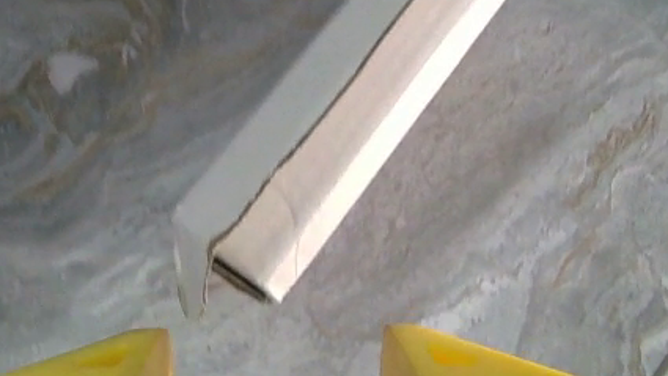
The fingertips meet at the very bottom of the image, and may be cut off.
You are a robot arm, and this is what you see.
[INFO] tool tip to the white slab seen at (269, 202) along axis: 5 cm
